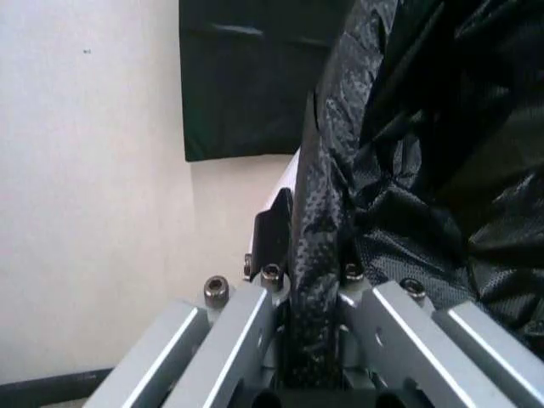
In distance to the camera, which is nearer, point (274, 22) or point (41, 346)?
point (274, 22)

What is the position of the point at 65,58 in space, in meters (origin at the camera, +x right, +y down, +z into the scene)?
(-0.232, -0.127, 0.311)

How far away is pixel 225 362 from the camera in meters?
0.064

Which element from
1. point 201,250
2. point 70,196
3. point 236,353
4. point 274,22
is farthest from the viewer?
point 201,250

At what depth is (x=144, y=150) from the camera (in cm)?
37.4

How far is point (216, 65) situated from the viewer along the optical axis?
31.3 cm

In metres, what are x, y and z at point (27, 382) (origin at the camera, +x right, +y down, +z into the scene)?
(-0.446, 0.241, 0.506)

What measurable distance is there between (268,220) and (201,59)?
239mm

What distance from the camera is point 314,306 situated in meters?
0.092

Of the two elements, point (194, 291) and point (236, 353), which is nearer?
point (236, 353)

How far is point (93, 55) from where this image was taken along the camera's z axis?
316 mm

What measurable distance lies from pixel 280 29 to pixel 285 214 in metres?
0.251

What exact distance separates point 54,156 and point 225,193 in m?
0.224

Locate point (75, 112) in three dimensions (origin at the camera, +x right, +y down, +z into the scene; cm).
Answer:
(-23.9, -8.7, 33.6)

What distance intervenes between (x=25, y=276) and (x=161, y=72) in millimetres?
322

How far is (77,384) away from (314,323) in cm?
62.6

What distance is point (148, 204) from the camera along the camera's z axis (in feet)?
1.338

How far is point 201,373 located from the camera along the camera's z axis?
62 mm

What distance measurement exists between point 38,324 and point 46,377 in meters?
0.111

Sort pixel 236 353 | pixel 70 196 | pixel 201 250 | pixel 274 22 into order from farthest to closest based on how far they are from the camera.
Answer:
pixel 201 250 > pixel 70 196 > pixel 274 22 > pixel 236 353

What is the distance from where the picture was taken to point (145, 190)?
39.8cm

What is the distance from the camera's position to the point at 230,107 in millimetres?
342

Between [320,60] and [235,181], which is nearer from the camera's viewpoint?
[320,60]
